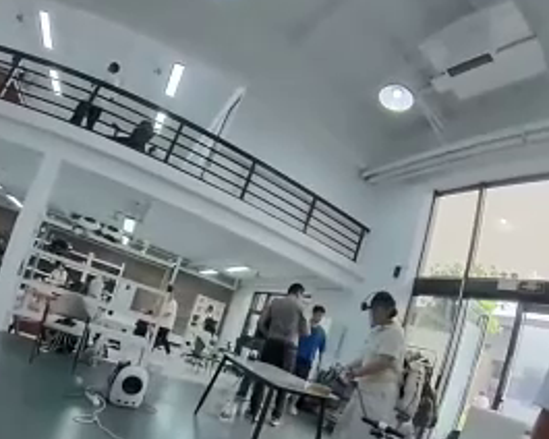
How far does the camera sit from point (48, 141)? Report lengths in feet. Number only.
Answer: 12.3
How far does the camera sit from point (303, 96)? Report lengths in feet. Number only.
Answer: 19.4
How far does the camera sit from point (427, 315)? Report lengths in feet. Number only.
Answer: 14.1
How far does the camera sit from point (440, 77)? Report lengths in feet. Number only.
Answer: 13.5
